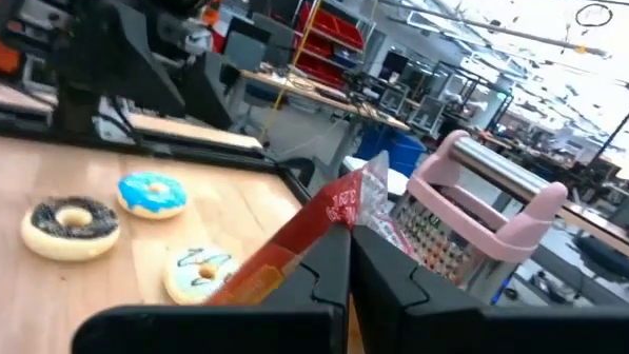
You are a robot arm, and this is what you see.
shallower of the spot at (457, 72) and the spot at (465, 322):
the spot at (465, 322)
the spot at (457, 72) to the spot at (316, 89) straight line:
11.4 feet
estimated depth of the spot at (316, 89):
8.5 feet
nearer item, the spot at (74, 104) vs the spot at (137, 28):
the spot at (137, 28)
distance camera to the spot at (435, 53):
16.9 feet
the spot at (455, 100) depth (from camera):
17.2 feet
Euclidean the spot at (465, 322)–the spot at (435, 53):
18.9 feet
